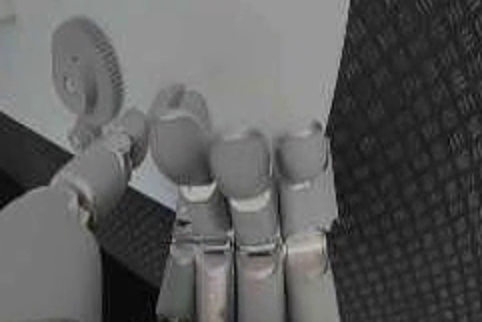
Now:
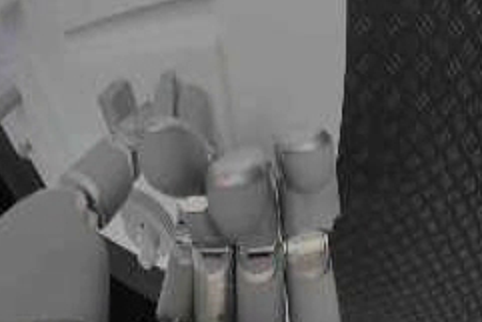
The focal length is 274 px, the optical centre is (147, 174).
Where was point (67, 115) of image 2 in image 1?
out of view
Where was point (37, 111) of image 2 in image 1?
out of view
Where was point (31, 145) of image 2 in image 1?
out of view
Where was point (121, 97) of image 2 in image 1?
out of view
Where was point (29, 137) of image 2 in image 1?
out of view
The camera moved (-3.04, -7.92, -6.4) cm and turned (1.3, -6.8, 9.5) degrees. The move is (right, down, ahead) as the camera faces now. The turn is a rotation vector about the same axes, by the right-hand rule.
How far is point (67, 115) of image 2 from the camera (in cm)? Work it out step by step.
Same point in image 1: out of view, so can't triangulate
Depth ≈ 22.7 cm
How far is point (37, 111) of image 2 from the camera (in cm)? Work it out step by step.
Same point in image 1: out of view, so can't triangulate
Depth ≈ 24.0 cm
